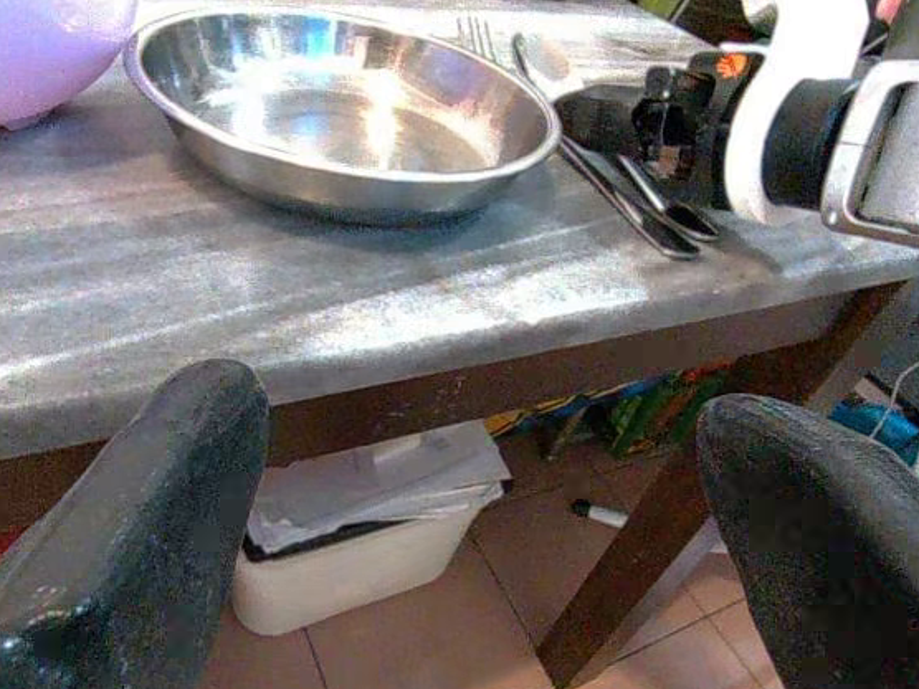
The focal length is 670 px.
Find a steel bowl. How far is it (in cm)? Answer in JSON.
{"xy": [329, 114], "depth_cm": 28.3}
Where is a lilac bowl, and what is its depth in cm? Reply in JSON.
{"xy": [4, 45], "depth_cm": 18.8}
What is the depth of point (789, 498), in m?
0.077
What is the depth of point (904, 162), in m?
0.207
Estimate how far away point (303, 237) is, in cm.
22.6
